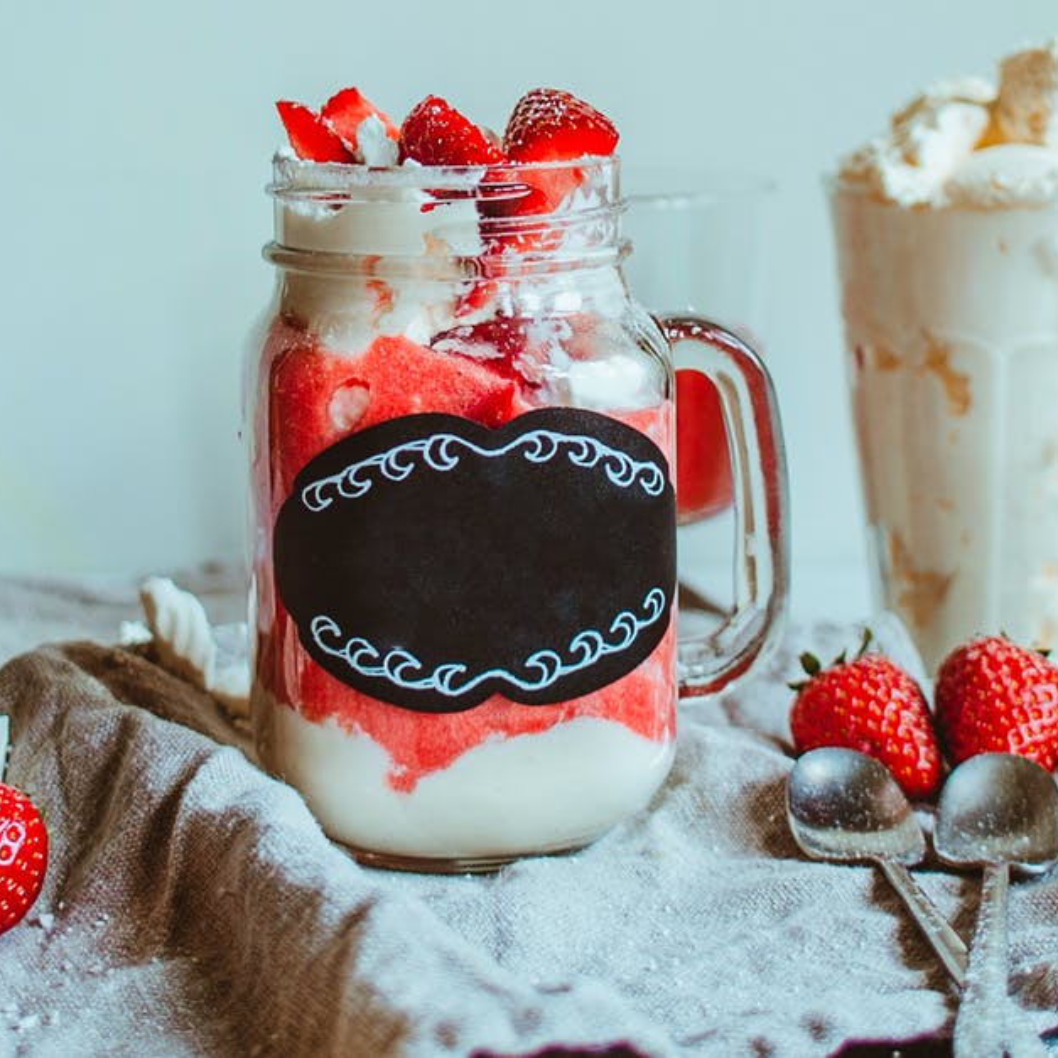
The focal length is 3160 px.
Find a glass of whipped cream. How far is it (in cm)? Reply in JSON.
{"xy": [1004, 355], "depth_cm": 75.4}
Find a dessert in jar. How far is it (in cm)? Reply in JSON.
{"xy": [475, 491], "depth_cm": 56.9}
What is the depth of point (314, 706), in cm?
58.4
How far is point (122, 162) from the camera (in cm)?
91.5
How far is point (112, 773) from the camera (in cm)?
61.2
